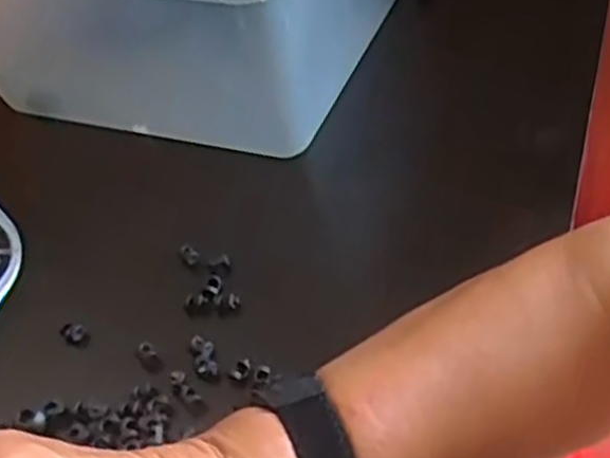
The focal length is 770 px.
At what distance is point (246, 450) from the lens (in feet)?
0.936

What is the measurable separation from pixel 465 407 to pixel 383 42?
1.274ft

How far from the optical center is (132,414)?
0.401m

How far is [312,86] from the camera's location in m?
0.490

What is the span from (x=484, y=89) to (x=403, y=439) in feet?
1.368

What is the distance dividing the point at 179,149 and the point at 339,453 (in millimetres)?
305

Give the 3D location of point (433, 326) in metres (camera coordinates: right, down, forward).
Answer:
(0.054, 0.040, 0.323)

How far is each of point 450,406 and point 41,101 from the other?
406 millimetres

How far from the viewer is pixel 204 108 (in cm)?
50.2

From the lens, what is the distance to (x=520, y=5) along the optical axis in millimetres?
611

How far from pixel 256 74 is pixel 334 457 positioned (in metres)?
0.239

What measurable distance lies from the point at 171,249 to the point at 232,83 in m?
0.145

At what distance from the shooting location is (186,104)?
50.9cm

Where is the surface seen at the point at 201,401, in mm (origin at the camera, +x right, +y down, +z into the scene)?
(-50, 85, 405)

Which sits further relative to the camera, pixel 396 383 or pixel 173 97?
pixel 173 97

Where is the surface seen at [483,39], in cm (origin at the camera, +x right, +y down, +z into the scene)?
(15.1, -16.0, 63.0)

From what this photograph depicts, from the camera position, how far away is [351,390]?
11.94 inches

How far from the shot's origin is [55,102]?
0.575m

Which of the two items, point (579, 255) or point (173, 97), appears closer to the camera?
point (579, 255)

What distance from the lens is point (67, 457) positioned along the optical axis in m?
0.253
